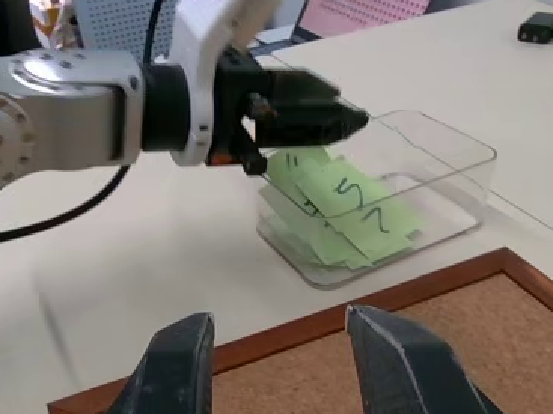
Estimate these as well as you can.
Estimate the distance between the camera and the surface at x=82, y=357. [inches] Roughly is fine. 13 inches.
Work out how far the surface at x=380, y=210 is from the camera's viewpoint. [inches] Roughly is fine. 17 inches.
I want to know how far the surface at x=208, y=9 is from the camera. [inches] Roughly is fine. 12 inches.
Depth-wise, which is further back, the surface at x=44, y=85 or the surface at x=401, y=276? The surface at x=401, y=276.
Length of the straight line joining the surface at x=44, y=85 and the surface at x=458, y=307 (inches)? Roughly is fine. 10 inches.
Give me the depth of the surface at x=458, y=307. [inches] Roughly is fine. 13 inches.
